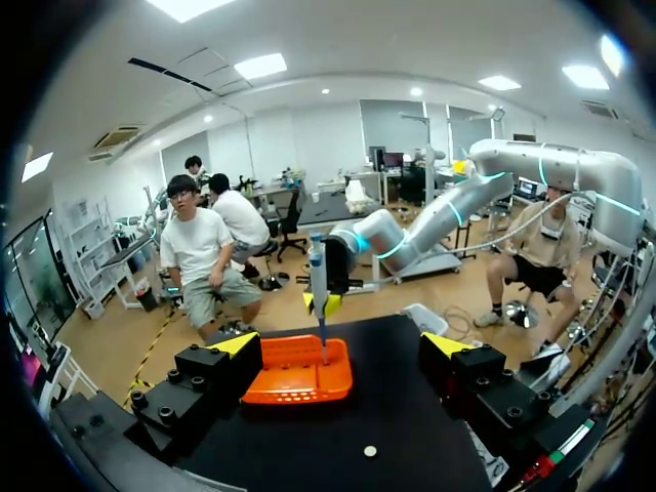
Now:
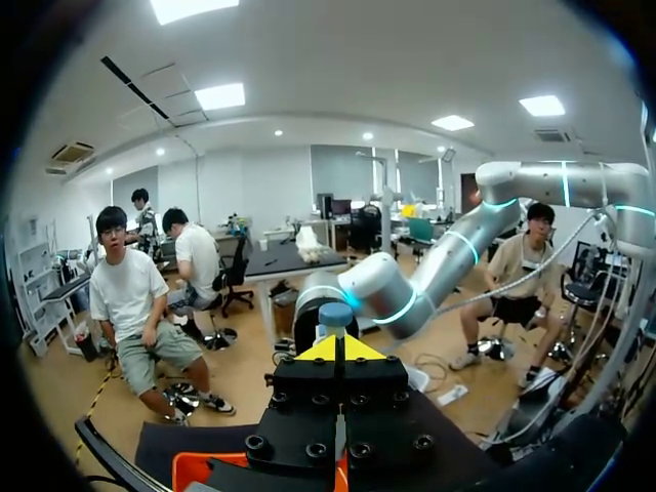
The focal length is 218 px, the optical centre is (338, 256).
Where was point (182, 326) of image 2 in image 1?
[241, 271]
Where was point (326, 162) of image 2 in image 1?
[378, 115]
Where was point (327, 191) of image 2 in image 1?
[379, 144]
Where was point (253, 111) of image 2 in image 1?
[297, 74]
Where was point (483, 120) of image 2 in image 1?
[528, 83]
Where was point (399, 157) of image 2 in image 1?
[450, 112]
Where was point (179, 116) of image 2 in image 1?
[223, 87]
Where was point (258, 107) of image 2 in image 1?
[301, 71]
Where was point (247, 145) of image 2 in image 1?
[295, 103]
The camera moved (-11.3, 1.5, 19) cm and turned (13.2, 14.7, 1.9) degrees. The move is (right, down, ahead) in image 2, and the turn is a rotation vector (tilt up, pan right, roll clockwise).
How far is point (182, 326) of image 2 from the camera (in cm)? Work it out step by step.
Match in image 1: (241, 271)
Lens distortion: too large to triangulate
Depth by eye: about 181.3 cm
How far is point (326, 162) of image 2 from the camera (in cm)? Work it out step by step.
Match in image 1: (378, 115)
Lens distortion: too large to triangulate
Depth by eye: about 489.8 cm
